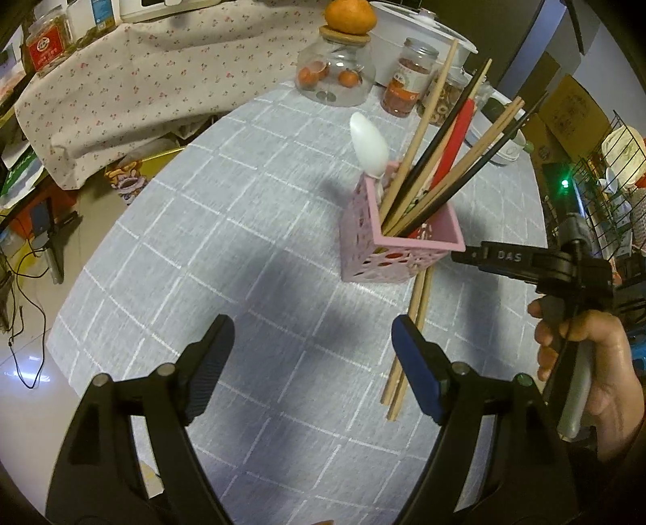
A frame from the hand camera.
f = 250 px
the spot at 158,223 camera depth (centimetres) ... 24
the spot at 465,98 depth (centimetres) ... 13
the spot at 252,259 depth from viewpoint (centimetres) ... 24
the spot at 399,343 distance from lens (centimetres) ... 11
